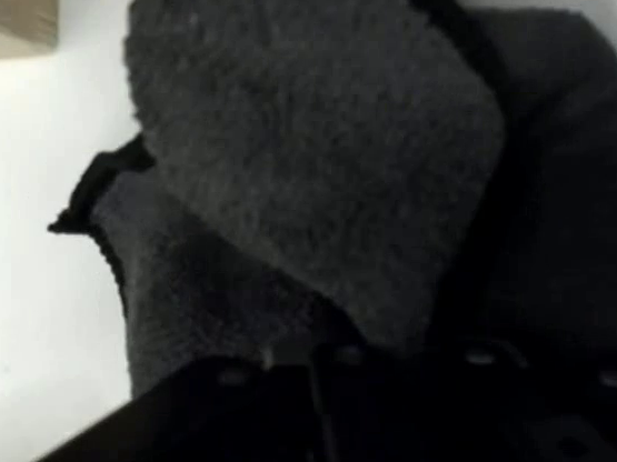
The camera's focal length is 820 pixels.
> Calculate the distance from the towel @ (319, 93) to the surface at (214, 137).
They're about 1.8 centimeters apart.
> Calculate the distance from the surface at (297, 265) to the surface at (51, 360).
They're about 9.6 centimeters apart.
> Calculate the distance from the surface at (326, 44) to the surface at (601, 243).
They're about 5.6 centimeters apart.
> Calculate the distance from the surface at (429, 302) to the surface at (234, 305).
They're about 3.4 centimeters apart.
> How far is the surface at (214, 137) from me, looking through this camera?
It's about 13.0 centimeters away.
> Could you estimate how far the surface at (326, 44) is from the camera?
The depth is 12.6 centimeters.
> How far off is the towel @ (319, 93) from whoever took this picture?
Estimated at 12.7 centimeters.
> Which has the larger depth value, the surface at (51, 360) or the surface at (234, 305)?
I'd go with the surface at (51, 360).
